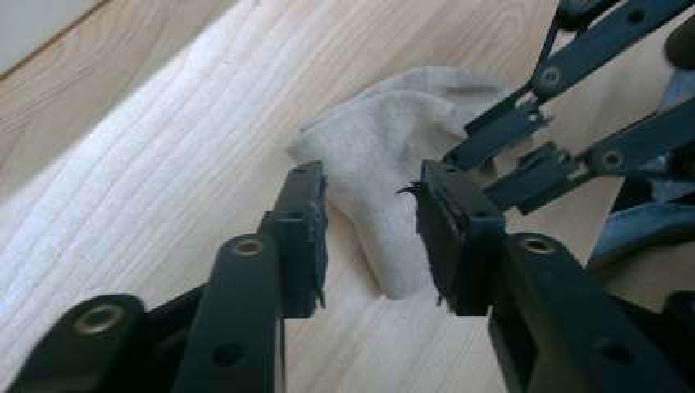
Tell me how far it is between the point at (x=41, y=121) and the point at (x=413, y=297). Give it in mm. 185mm.
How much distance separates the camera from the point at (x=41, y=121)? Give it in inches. 6.0in.
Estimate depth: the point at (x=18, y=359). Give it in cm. 13.3cm.
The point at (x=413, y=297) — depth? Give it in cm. 17.3cm.
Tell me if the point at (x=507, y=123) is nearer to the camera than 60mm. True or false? False.
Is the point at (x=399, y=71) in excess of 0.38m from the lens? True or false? False.
